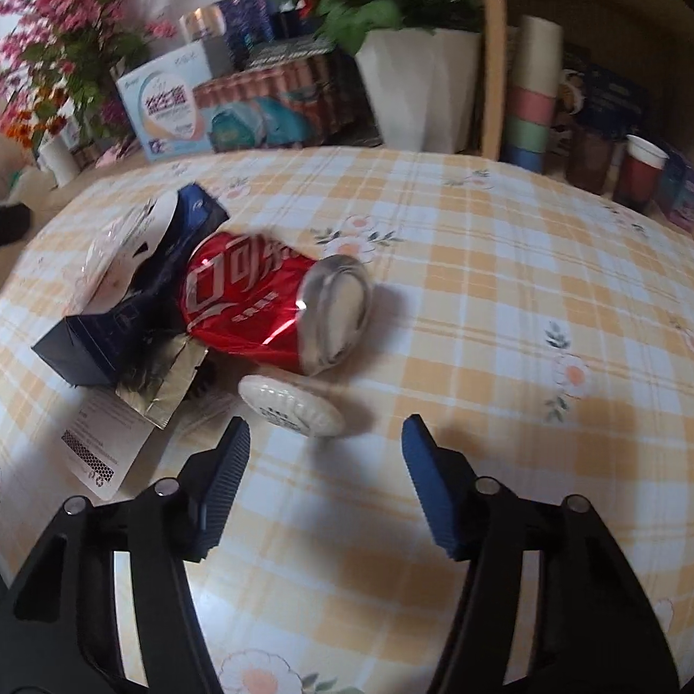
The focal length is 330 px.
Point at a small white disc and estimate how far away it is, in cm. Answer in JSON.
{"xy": [292, 407], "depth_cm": 13.5}
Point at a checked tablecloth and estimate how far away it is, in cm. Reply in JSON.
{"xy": [487, 299], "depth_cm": 19.5}
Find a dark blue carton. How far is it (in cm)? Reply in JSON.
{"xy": [113, 342], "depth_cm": 14.0}
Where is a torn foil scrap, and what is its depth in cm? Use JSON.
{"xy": [166, 387], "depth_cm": 15.2}
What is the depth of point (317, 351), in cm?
14.3
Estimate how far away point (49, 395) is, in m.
0.195
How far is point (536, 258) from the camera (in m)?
0.214
